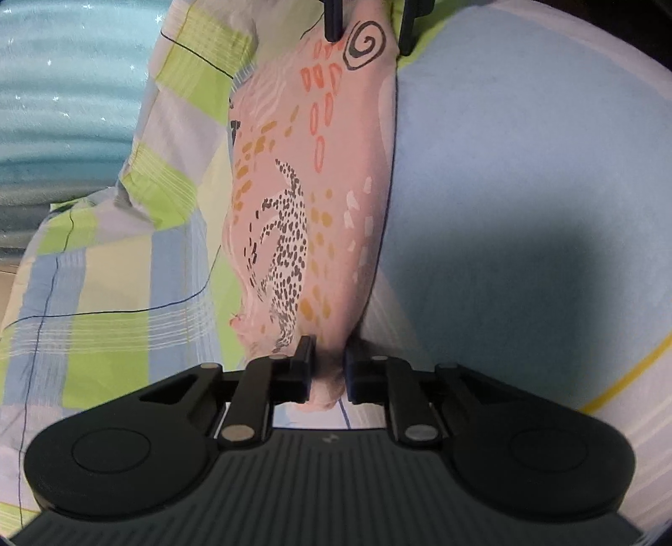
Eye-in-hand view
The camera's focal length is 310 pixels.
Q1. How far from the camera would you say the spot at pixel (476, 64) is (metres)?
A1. 0.125 metres

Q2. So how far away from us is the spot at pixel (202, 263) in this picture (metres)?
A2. 0.522 metres

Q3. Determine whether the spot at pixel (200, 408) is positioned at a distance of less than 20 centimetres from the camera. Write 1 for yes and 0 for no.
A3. 1

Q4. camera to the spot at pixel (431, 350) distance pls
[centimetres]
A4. 15.0 centimetres

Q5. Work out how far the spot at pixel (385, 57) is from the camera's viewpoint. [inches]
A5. 6.2 inches

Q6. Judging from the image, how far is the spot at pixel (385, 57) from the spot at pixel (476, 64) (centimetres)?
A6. 5.8 centimetres

